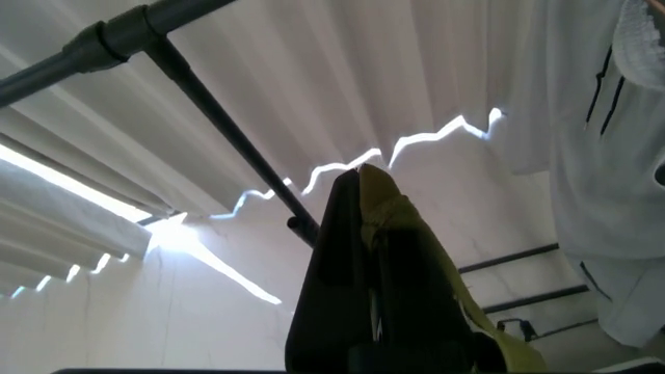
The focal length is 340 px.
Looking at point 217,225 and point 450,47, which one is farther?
point 217,225

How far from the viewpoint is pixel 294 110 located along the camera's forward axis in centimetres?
125.3

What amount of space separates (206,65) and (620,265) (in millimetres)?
1134

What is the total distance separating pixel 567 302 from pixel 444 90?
2.705 ft

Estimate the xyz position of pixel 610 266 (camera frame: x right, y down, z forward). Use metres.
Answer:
(0.533, 0.147, 0.640)

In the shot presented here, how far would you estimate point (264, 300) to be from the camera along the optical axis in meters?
1.373

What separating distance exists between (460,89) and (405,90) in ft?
0.744

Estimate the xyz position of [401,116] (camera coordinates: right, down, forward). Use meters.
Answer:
(0.285, -0.294, 1.373)

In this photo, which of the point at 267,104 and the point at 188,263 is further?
the point at 188,263

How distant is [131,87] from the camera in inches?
42.08

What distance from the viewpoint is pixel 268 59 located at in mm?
1063

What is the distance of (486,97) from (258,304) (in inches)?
48.06

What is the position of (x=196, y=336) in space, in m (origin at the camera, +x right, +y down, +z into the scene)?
(-0.558, 0.609, 1.396)

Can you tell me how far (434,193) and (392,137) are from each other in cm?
29.9

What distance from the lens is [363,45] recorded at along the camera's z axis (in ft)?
3.527

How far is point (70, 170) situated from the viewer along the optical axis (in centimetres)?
128.5

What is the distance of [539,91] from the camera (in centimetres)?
62.8

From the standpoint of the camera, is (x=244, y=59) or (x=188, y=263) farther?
(x=188, y=263)

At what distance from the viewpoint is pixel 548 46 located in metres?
0.484

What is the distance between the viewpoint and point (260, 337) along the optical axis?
1.301 metres

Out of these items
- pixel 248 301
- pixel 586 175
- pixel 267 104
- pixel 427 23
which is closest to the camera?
pixel 586 175

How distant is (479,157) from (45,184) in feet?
5.674

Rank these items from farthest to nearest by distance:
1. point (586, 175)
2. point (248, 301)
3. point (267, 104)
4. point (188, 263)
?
1. point (188, 263)
2. point (248, 301)
3. point (267, 104)
4. point (586, 175)
